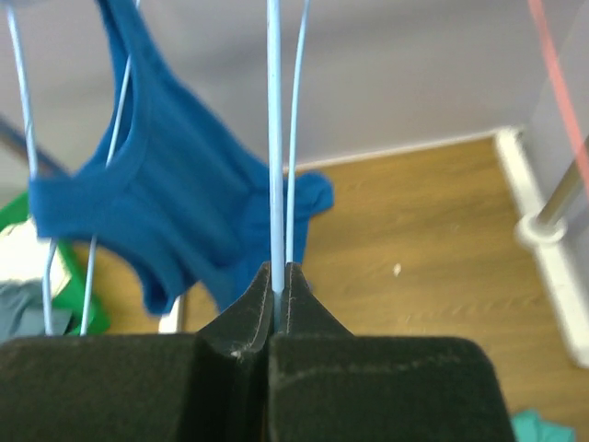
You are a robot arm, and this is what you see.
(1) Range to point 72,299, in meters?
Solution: 0.656 m
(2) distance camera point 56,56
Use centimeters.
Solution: 47.6 cm
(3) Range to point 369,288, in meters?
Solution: 0.552 m
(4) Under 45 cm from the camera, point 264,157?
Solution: no
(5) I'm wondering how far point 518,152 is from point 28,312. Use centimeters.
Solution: 85.1 cm
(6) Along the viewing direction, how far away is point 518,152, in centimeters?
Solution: 58.6 cm
